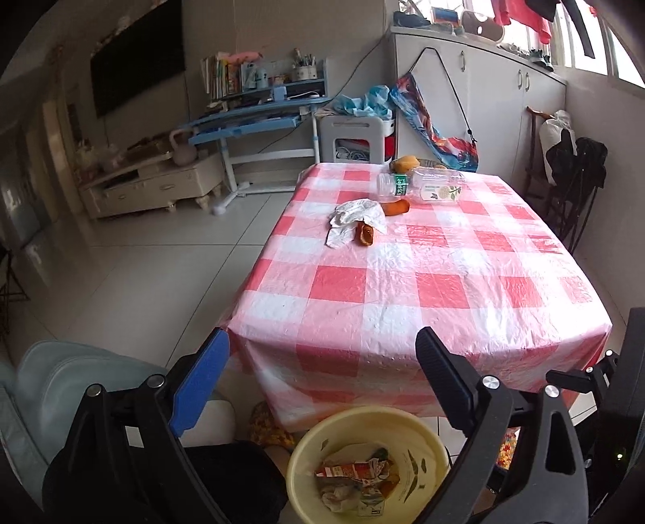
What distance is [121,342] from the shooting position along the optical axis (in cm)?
69.2

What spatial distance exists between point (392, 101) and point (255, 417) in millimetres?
1393

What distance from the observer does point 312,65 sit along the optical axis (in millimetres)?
1077

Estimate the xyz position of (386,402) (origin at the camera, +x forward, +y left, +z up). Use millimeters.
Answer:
(282, -86, -186)

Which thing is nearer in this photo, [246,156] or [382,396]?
[382,396]

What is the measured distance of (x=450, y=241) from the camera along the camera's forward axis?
314 mm

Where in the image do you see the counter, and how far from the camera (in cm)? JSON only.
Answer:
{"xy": [403, 281], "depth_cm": 26.0}

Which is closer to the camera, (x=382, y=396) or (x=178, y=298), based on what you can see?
(x=382, y=396)

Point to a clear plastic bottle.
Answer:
[431,187]

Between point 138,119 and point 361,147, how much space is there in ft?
6.132

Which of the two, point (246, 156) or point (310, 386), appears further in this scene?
point (246, 156)

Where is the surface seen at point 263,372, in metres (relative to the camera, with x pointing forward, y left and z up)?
(0.248, 0.062, -0.120)

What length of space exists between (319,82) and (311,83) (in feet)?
0.175

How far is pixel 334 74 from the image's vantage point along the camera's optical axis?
1.171 meters

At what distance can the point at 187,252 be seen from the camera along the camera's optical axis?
43.63 inches

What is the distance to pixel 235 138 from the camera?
4.724ft

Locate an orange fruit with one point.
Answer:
[405,163]

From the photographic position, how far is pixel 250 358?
236 mm

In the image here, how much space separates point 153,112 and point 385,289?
85.70 inches

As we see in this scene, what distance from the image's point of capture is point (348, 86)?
120.9cm
